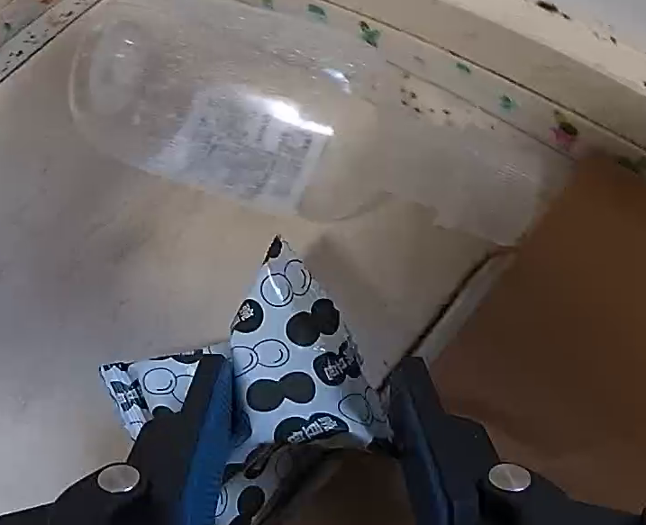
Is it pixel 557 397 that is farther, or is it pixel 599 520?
pixel 557 397

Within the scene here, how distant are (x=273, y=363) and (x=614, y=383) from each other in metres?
0.077

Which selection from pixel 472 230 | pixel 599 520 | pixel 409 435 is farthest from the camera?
pixel 472 230

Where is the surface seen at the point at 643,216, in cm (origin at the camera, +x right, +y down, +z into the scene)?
(8.2, -1.1, 12.5)

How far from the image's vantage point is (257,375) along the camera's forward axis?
0.108 m

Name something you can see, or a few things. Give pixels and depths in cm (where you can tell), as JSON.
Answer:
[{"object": "clear plastic bottle", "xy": [232, 117]}, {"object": "black-and-white spotted snack wrapper", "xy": [299, 360], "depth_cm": 10.9}, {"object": "stained baseboard", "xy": [466, 63]}]

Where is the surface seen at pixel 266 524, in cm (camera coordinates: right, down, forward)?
(-1.2, 5.9, 11.5)

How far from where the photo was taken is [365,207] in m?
0.150

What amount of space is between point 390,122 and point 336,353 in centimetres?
7.6

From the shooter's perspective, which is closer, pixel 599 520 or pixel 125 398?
pixel 599 520

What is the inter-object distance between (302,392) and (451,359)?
1.38 inches

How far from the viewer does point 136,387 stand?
11.1 cm

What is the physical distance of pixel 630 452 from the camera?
0.107 meters

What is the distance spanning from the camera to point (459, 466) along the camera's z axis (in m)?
0.080

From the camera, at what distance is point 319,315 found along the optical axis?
0.114 metres

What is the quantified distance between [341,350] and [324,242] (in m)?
0.043

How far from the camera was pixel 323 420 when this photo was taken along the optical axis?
0.104m

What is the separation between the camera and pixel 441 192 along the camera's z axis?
14.9cm
